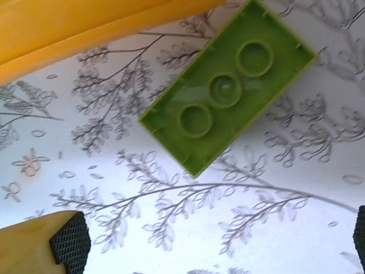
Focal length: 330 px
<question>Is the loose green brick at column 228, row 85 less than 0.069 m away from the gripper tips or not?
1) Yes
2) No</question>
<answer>1)</answer>
